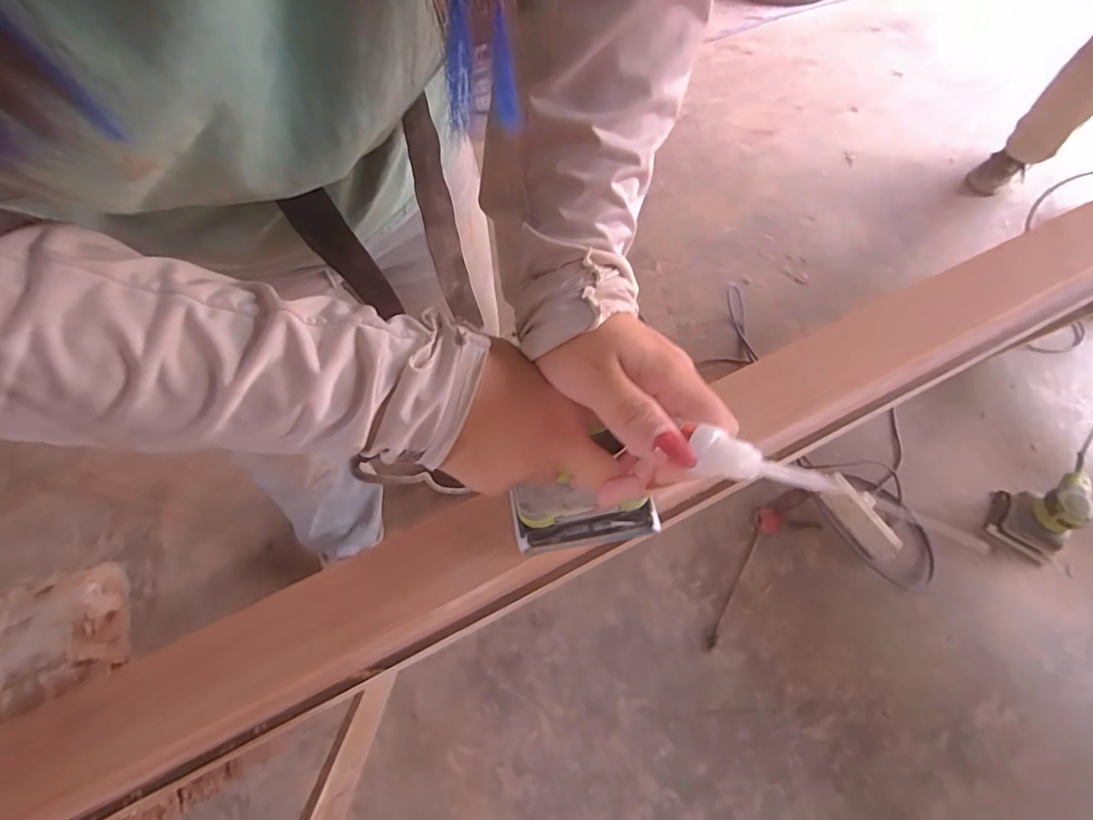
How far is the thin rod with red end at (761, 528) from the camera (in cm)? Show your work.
Edges: (779, 509), (704, 647)
True size: about 29.6 cm
Apparent size = sqrt((779 - 704)^2 + (647 - 509)^2) = 157 px
Focal length: about 510 px
Distance = focal length * true size / apparent size = 510 * 29.6 / 157 = 96.2 cm
